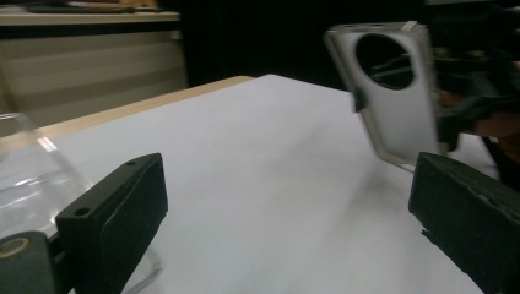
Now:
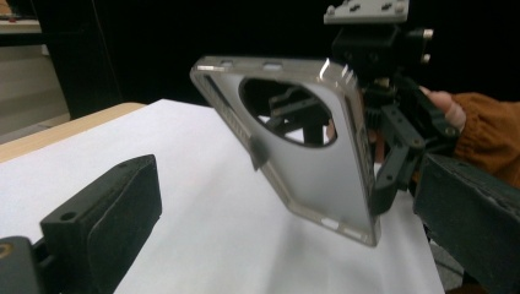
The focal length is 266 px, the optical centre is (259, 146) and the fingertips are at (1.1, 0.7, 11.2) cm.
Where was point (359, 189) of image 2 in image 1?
[429, 120]
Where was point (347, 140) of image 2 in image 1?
[421, 76]
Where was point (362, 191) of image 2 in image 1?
[431, 122]
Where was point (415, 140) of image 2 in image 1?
[487, 92]
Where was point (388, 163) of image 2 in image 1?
[457, 105]
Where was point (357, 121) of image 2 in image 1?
[427, 61]
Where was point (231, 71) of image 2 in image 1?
[349, 31]
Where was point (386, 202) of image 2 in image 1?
[451, 133]
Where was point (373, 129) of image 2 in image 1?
[460, 93]
